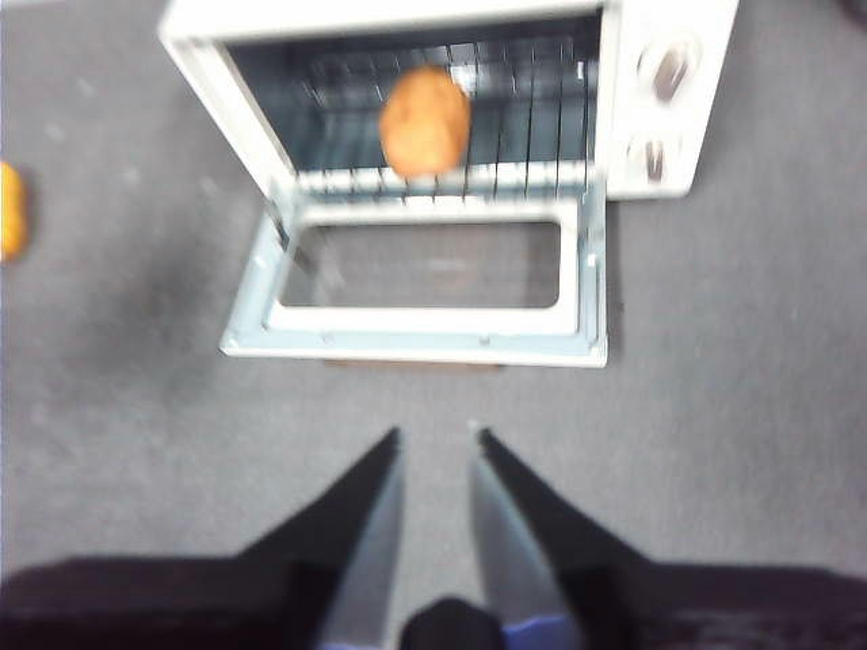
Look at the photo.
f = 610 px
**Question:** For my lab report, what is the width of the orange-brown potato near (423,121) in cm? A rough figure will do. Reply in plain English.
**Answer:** I'd say 7cm.

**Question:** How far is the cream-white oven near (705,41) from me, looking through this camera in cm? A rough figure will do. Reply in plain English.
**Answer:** Roughly 37cm from the viewpoint.

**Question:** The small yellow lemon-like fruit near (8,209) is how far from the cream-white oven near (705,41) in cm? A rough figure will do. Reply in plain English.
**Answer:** ~64cm

